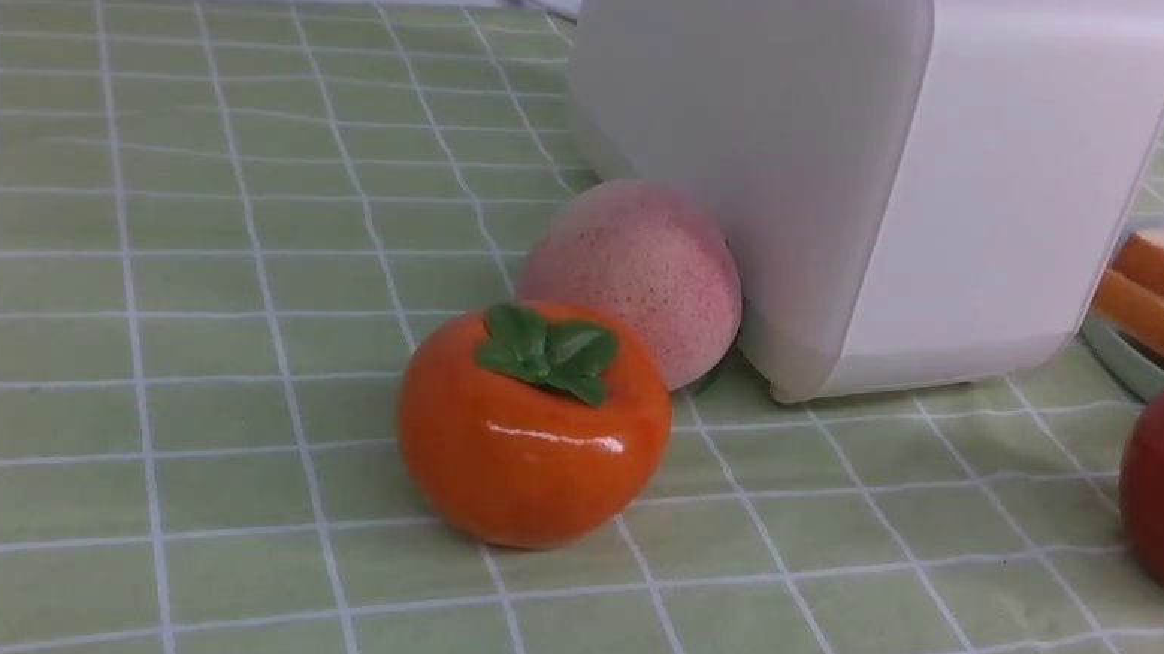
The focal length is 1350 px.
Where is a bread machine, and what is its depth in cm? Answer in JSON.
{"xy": [883, 164], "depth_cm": 41.1}
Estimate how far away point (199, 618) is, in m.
0.356
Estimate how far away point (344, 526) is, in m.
0.391
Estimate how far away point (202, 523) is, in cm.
38.3
